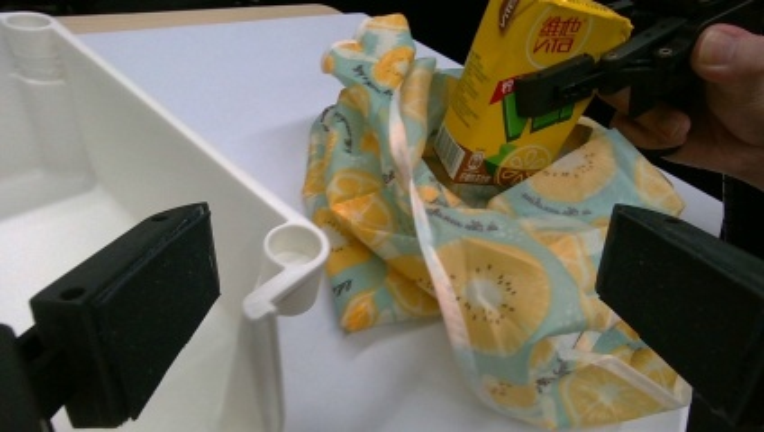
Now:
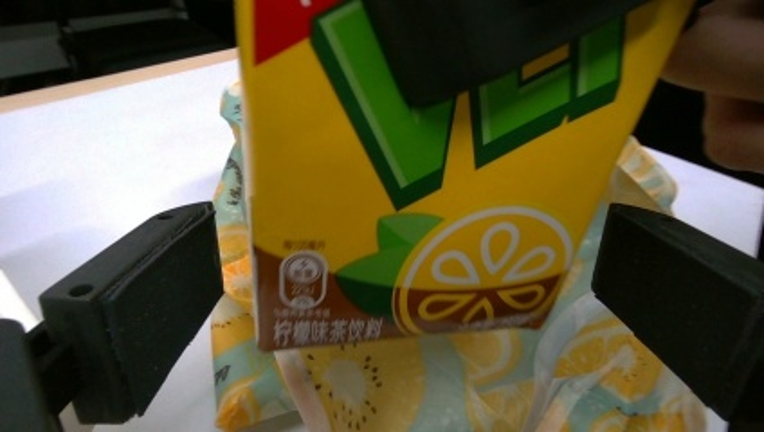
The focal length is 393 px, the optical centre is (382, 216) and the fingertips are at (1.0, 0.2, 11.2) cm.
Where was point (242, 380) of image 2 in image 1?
[365, 291]
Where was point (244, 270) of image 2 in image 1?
[357, 207]
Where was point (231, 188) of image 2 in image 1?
[344, 138]
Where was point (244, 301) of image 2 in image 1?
[359, 230]
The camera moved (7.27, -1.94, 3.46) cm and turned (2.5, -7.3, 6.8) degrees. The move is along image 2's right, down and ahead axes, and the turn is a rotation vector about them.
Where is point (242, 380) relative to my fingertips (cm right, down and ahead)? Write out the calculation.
Same point in image 1: (365, 291)
Lens distortion: small
With the camera's turn undone = (365, 291) rotated by (-2.5, 7.3, -6.8) degrees = (425, 308)
Shift in x = 425 - 242 = 183 px
Pixels from centre = 425 - 382 = 43 px
Depth = (focal length * move right - pixels from centre * move ahead) / shift = (393 * 7.27 - 43 * 3.46) / 183 = (2857.11 - 148.78) / 183 = 2708.33 / 183 = 14.8 cm
Right of the camera = (x - centre x) * depth / focal length = (242 - 382) * 14.8 / 393 = -5.3 cm
Down from the camera = (y - centre y) * depth / focal length = (380 - 216) * 14.8 / 393 = 6.2 cm
Offset = (right, down, depth) - fingertips = (-5.3, 6.2, 14.8) - (1.0, 0.2, 11.2) = (-6.3, 6.0, 3.6) cm
Between the fingers? no
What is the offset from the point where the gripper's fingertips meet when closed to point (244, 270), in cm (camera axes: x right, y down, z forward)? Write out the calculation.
Same point in image 1: (357, 207)
Lens distortion: small
With the camera's turn undone = (357, 207) rotated by (-2.5, 7.3, -6.8) degrees = (407, 224)
Shift in x = 407 - 244 = 163 px
Pixels from centre = 407 - 382 = 25 px
Depth = (focal length * move right - pixels from centre * move ahead) / shift = (393 * 7.27 - 25 * 3.46) / 163 = (2857.11 - 86.5) / 163 = 2770.61 / 163 = 17.0 cm
Right of the camera = (x - centre x) * depth / focal length = (244 - 382) * 17.0 / 393 = -6.0 cm
Down from the camera = (y - centre y) * depth / focal length = (270 - 216) * 17.0 / 393 = 2.3 cm
Offset = (right, down, depth) - fingertips = (-6.0, 2.3, 17.0) - (1.0, 0.2, 11.2) = (-7.0, 2.1, 5.8) cm
Between the fingers? no
